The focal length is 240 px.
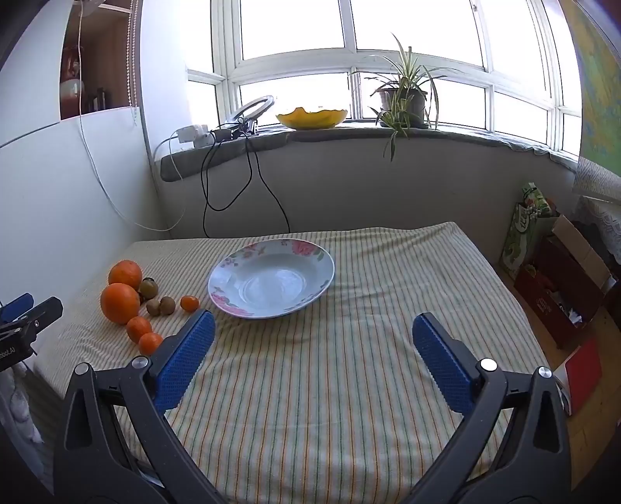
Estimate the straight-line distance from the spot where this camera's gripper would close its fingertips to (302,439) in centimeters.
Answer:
13.3

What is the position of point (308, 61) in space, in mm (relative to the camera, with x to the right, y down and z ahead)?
(-17, -997, 1023)

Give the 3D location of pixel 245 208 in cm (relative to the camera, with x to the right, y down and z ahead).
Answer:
(-19.1, -10.4, 66.3)

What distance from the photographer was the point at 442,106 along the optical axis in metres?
1.107

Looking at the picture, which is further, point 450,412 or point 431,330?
point 450,412

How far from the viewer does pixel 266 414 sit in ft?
0.576

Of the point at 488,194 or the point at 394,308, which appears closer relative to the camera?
the point at 394,308

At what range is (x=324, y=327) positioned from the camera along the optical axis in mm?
268

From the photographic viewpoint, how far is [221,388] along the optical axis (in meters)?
0.199

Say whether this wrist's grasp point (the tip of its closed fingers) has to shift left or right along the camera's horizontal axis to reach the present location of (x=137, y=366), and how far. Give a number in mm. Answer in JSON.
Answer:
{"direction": "left", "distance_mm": 61}

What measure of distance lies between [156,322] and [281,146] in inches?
19.20

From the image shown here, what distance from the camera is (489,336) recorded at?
0.681ft

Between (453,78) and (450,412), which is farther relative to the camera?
(453,78)

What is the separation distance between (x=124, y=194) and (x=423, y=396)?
0.775 meters

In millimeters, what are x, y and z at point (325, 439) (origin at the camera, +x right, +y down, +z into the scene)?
(11, 166, 152)

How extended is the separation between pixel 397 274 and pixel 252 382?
250mm

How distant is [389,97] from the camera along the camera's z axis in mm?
448

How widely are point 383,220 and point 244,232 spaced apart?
40.9 cm

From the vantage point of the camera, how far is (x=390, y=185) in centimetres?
59.9

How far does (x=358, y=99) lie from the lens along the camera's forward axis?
3.717ft

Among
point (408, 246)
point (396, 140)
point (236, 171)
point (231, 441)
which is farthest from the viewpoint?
point (236, 171)

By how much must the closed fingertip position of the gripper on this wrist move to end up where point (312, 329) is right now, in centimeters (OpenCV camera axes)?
(0.0, 6.2, 13.6)

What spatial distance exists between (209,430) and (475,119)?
1764 millimetres

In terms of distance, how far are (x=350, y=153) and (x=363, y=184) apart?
0.088 metres

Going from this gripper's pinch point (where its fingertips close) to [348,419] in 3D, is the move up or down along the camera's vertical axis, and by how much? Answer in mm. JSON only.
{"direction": "down", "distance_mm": 117}

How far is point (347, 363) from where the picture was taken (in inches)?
8.66

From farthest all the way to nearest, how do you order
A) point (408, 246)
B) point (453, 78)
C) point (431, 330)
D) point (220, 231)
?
point (453, 78), point (220, 231), point (408, 246), point (431, 330)
